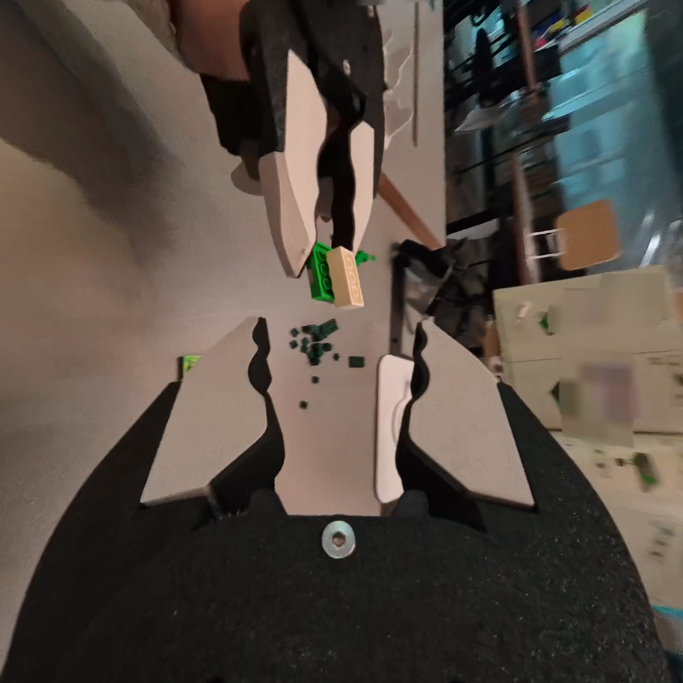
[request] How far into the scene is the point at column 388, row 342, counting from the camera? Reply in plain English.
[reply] Close to 49.2 cm.
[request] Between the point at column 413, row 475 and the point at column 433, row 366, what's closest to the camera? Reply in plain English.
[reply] The point at column 413, row 475 is nearer the lens.
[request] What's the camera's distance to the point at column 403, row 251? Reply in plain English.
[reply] Approximately 52.0 cm.
